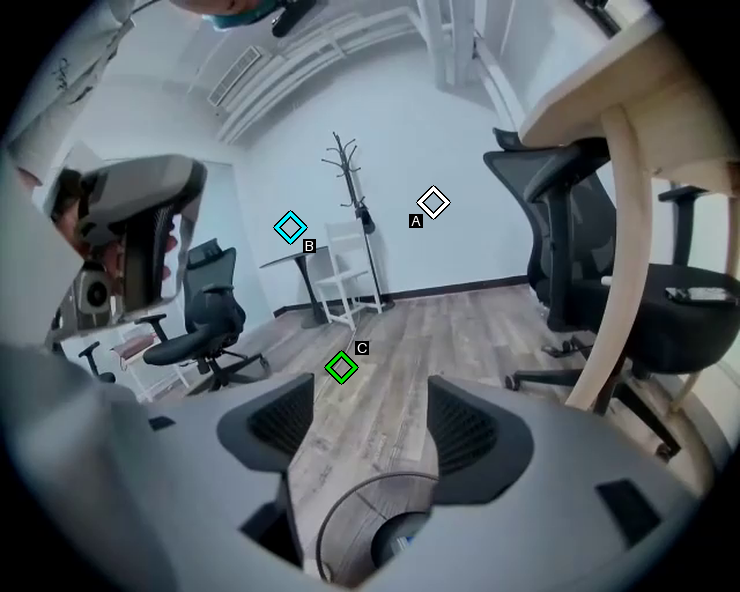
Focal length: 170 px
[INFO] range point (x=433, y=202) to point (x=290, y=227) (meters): 1.61
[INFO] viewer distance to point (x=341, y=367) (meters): 0.97
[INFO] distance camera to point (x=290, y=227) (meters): 1.96
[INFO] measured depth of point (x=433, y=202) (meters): 1.41
